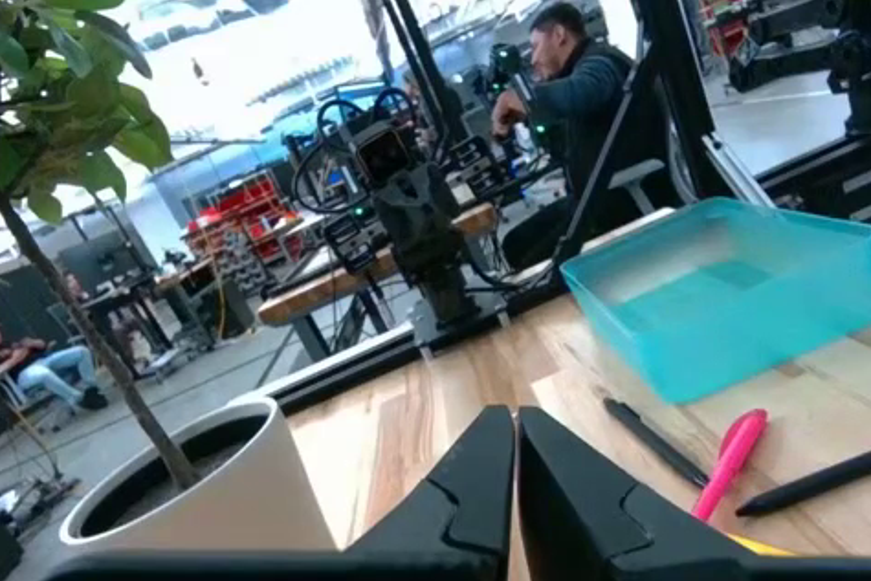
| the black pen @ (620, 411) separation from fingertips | 36.1 cm |
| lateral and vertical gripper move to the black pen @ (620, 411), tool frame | 10.5 cm right, 15.5 cm down |
